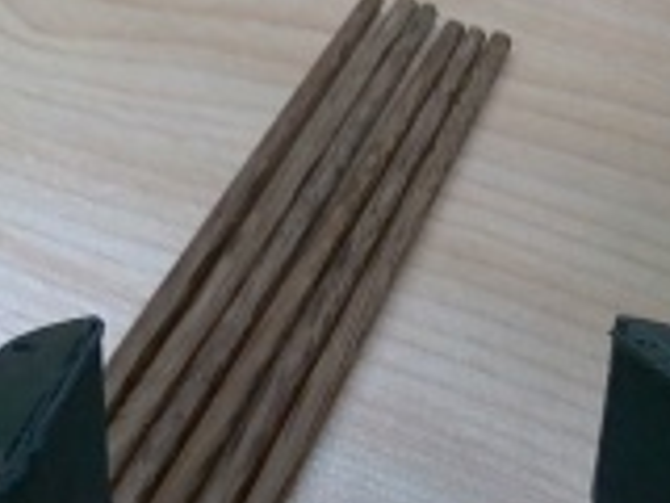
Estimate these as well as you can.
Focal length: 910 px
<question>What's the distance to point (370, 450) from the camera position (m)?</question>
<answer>It's 0.149 m away.</answer>
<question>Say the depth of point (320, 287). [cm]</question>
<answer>Somewhere near 16.2 cm.</answer>
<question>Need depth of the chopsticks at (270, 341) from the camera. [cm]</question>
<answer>Close to 15.5 cm.</answer>
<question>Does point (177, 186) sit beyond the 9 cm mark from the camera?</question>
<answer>yes</answer>
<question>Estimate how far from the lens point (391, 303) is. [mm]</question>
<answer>About 163 mm from the camera.</answer>
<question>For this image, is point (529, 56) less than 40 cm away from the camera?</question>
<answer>yes</answer>
